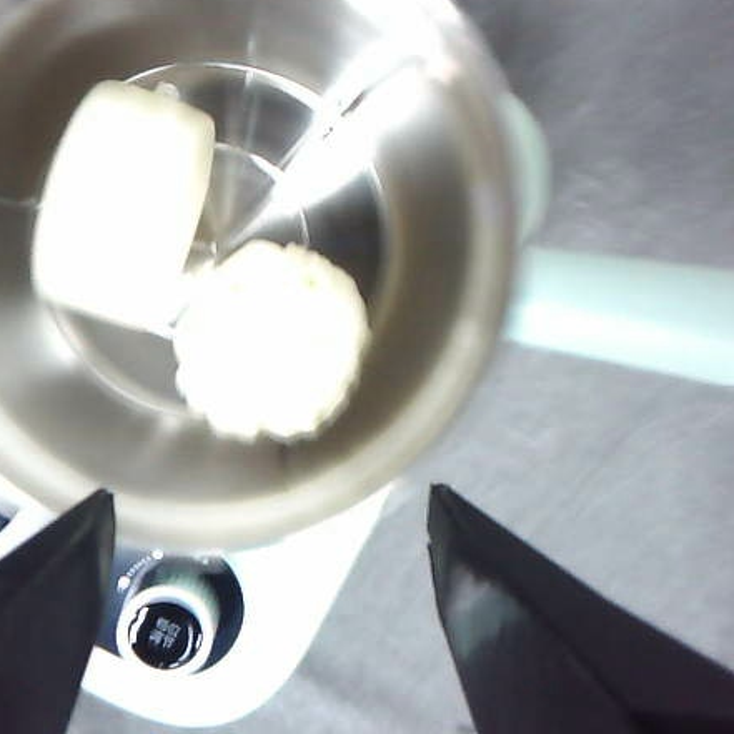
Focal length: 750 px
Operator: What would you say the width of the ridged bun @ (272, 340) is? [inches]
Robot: roughly 2.0 in
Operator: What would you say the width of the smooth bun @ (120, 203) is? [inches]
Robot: roughly 1.5 in
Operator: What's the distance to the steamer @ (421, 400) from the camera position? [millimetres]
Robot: I'd say 181 mm.
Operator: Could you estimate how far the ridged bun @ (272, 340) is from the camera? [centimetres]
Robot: It's roughly 19.6 cm from the lens.
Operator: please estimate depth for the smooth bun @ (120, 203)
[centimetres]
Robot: 18.6 cm from the camera.
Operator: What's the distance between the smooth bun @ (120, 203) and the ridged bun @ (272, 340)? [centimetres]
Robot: About 5.2 cm, straight-line.
